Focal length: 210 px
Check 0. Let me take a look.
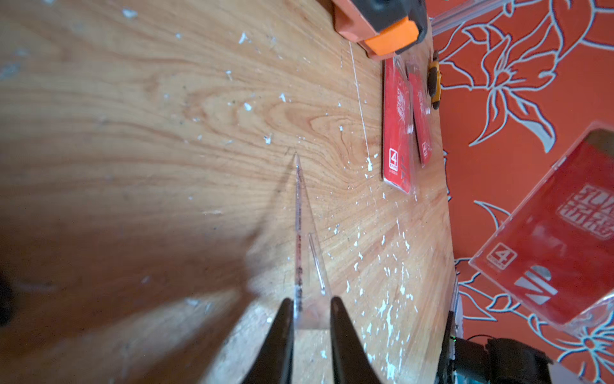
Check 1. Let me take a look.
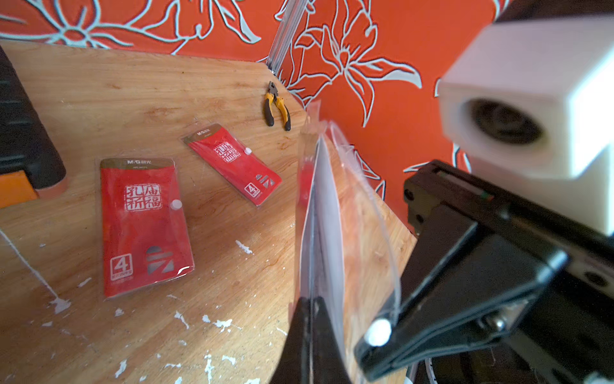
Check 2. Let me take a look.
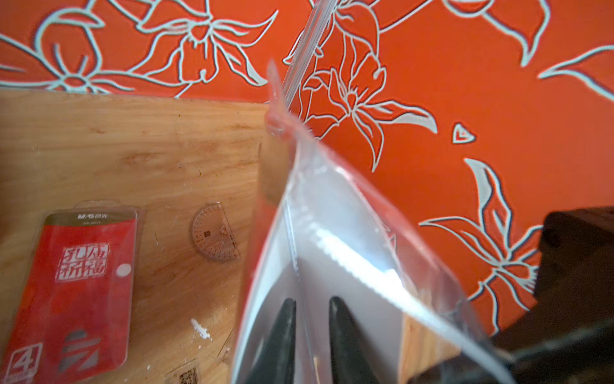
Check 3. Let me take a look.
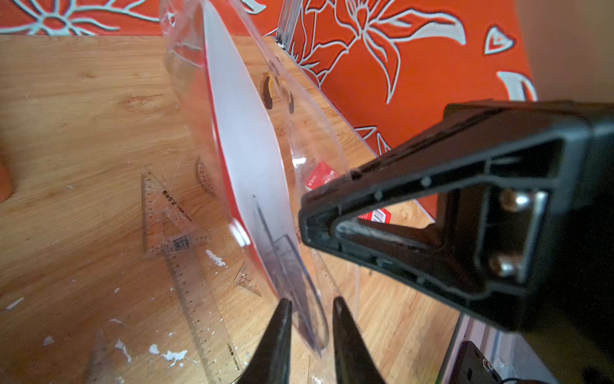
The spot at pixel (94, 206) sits 241 mm from the camera.
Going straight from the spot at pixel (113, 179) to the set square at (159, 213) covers 68 mm.
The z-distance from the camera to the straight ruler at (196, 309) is 230 mm.
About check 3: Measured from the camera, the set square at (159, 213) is 263 mm away.
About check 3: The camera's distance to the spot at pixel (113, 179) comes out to 262 mm.
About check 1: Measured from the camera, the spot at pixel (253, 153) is 413 mm away.
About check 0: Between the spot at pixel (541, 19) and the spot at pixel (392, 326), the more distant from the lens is the spot at pixel (541, 19).
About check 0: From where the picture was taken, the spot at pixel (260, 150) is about 109 mm away.
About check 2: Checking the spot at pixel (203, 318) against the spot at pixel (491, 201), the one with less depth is the spot at pixel (203, 318).
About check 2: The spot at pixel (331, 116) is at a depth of 610 mm.
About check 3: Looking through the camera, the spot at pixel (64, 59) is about 315 mm away.
